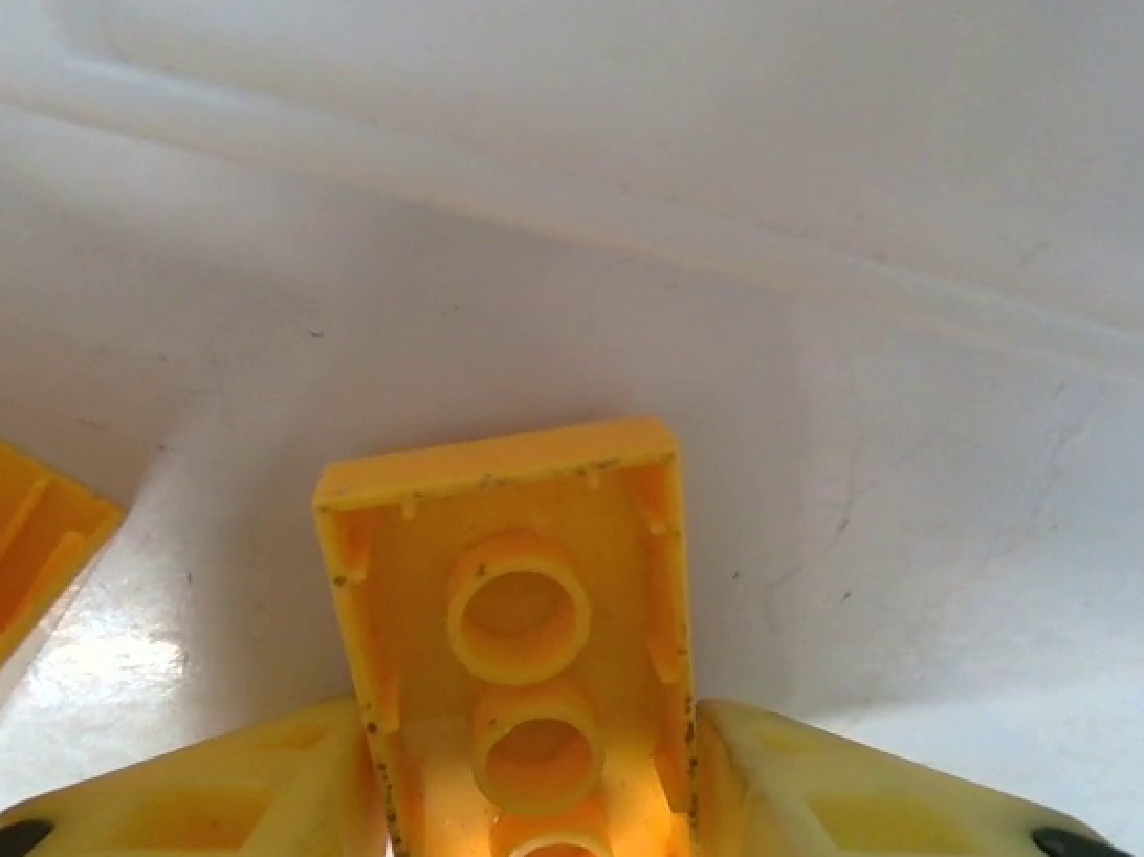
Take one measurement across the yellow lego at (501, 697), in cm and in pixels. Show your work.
Real span ≈ 3.2 cm
Opposite edges: (362, 711), (689, 679)
Apparent span = √((689 − 362)² + (711 − 679)²) = 329 px
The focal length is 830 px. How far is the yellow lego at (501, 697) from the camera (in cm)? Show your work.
Depth = focal length × real span ÷ apparent span = 830 × 3.2 ÷ 329 = 8.1 cm
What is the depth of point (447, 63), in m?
0.070
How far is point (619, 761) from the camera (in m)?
0.090
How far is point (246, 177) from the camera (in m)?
0.072
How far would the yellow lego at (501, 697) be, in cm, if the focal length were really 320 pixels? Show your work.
Depth = focal length × real span ÷ apparent span = 320 × 3.2 ÷ 329 = 3.1 cm
